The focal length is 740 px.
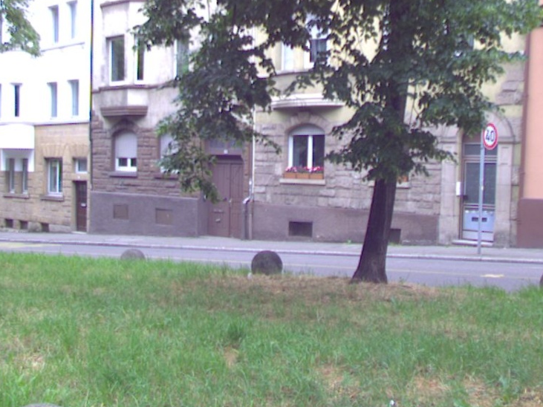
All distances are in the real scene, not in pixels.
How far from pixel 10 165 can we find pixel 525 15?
30.8 m

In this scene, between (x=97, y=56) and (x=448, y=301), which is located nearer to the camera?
(x=448, y=301)

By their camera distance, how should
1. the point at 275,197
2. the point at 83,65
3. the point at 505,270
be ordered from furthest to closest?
the point at 83,65 > the point at 275,197 > the point at 505,270

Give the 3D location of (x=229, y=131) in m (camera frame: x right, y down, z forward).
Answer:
(-0.50, -0.81, 8.65)

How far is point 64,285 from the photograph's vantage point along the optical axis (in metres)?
9.86

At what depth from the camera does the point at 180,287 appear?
30.0 ft

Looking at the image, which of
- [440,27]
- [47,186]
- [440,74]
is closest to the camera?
[440,74]

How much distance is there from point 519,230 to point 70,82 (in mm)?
20292

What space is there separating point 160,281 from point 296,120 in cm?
1388

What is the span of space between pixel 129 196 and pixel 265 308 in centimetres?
2132

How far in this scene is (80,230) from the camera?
3080 centimetres

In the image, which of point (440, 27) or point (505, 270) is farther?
point (505, 270)

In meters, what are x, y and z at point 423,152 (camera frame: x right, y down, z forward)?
(1.60, -0.52, 7.87)

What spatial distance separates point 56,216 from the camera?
31652 mm

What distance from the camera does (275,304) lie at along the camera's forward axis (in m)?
7.69

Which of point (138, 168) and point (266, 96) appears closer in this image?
point (266, 96)

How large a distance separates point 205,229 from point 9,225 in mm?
13315

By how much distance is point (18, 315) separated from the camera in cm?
756

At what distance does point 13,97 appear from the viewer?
32.5 metres

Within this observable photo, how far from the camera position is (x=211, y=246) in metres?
22.6

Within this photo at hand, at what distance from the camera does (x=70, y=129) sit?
3084cm

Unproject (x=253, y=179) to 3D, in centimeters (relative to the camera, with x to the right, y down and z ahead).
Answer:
(-60, -78, 2407)

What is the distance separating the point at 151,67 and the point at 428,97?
21.1m
